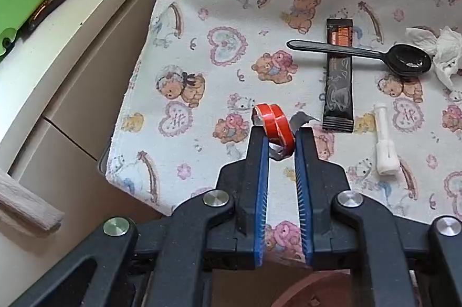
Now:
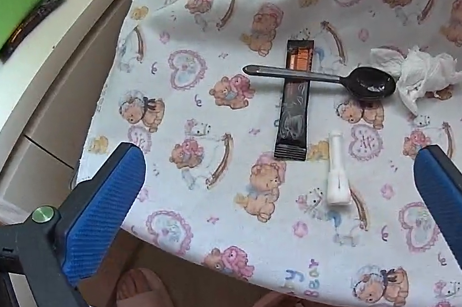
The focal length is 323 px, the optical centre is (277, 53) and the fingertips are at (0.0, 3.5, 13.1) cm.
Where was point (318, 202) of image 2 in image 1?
[368, 172]
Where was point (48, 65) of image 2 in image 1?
[73, 43]
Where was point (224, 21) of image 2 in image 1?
out of view
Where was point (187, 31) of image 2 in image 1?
[226, 8]
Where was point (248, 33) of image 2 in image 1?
[288, 11]
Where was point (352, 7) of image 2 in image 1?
out of view
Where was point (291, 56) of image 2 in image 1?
[331, 33]
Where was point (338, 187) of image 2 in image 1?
[388, 157]
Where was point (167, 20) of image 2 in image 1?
out of view
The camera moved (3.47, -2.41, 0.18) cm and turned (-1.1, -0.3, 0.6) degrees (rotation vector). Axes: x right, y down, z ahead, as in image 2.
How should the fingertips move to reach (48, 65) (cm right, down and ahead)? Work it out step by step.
Match in image 1: (73, 43)
Lens distortion: too large to triangulate
Depth ≈ 24.8 cm
Right of the camera ≈ -21.5 cm
Down from the camera ≈ 1.1 cm
Offset = (right, down, depth) - fingertips = (-21.5, 1.1, 24.8) - (0.0, 3.5, 13.1) = (-21.5, -2.4, 11.7) cm
Would the fingertips close on that exact spot? no
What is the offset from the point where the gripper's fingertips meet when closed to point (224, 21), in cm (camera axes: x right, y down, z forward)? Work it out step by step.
Match in image 1: out of view, so can't triangulate
Depth ≈ 26.1 cm
Right of the camera = (x - centre x) × depth / focal length = (224 - 277) × 26.1 / 323 = -4.3 cm
Down from the camera = (y - centre y) × depth / focal length = (21 - 53) × 26.1 / 323 = -2.6 cm
Offset = (right, down, depth) - fingertips = (-4.3, -2.6, 26.1) - (0.0, 3.5, 13.1) = (-4.3, -6.1, 13.0) cm
Would the fingertips close on that exact spot? no
